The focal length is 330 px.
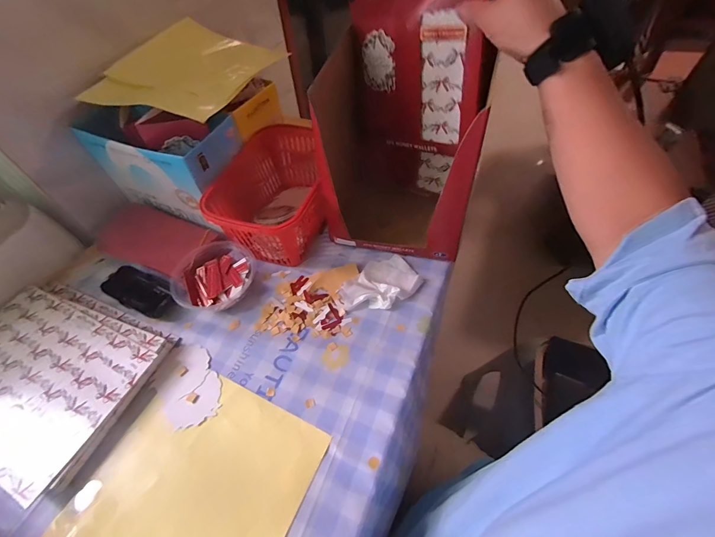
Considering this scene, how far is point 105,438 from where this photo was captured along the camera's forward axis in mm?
371

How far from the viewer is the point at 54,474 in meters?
0.340

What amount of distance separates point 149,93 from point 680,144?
1.453 metres

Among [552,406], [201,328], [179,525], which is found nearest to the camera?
[179,525]

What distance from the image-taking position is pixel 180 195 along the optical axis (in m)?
0.505

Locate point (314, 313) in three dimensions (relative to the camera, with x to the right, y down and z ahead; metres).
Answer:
(-0.060, 0.064, 0.458)

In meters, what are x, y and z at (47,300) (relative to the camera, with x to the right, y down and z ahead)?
(-0.440, 0.046, 0.465)

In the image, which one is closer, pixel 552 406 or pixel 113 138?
pixel 113 138

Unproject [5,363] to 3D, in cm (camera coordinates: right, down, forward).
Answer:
(-44.2, 12.0, 41.2)

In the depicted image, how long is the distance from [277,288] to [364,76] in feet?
1.111

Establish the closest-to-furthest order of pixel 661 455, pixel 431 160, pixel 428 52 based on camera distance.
pixel 661 455, pixel 428 52, pixel 431 160

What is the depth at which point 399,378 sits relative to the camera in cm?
40.5

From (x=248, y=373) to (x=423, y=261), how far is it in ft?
0.961

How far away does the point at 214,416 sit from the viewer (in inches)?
15.29

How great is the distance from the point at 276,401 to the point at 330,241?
0.836 feet

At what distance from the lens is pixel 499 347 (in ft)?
3.695

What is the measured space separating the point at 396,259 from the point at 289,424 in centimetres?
27.0

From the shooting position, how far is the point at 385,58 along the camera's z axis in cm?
44.5

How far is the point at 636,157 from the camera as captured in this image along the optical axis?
11.33 inches

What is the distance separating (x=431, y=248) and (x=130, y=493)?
468 millimetres

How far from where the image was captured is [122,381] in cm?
39.3

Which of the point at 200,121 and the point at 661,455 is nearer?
the point at 661,455

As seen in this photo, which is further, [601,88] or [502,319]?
[502,319]
